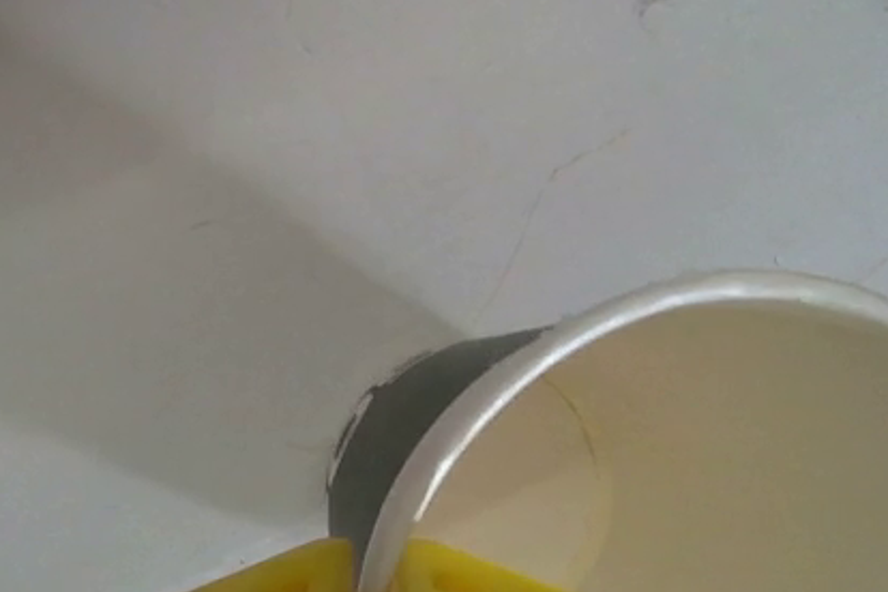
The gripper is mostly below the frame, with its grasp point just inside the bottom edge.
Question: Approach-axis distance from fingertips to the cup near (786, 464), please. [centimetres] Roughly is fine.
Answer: It's 3 cm.

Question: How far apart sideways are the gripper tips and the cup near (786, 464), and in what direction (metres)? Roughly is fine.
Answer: That's 0.06 m to the right.

